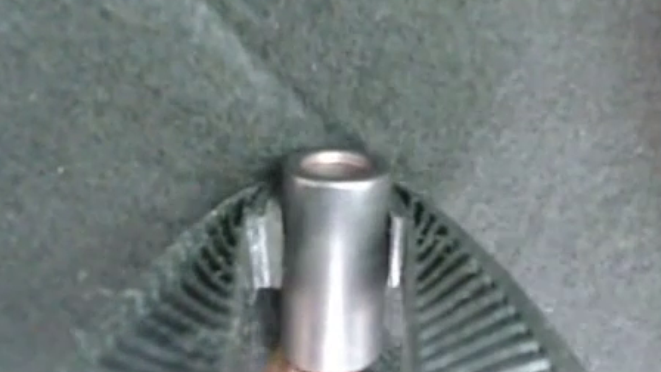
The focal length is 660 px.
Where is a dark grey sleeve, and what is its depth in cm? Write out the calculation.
Pixel: (335, 260)
Edge pixels: (284, 262), (388, 262)
Apparent size = 388 - 284 = 104 px
Real size ≈ 2.0 cm
Distance = focal length · real size / apparent size = 660 · 2.0 / 104 = 12.7 cm
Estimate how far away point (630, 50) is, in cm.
15.1
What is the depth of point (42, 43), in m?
0.127
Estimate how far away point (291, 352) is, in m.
0.126
